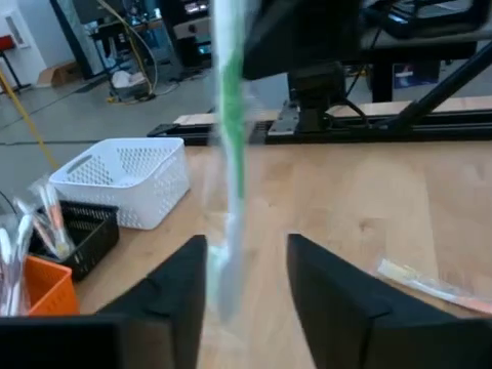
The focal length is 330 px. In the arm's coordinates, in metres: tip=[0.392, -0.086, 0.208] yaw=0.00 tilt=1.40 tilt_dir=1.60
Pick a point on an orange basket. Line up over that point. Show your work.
Orange basket: at (59, 295)
Where the gripper would land: below the image
Gap right in the image ~ -0.212 m
Gap up in the image ~ 0.169 m
Image right, in the arm's axes = (cos(yaw), sin(yaw)) = (cos(0.00), sin(0.00)) = (1.000, 0.000)
Image up, in the arm's axes = (-sin(yaw), cos(yaw)) = (0.000, 1.000)
Move = gap right * image right + gap up * image up = -0.212 * (1.000, 0.000) + 0.169 * (0.000, 1.000) = (-0.212, 0.169) m
New position = tip + move = (0.392, -0.086) + (-0.212, 0.169) = (0.180, 0.083) m
Distance to move = sqrt((-0.212)**2 + 0.169**2) = 0.271 m
Lined up before the move (within 0.02 m)? 0.271 >= 0.02, so no
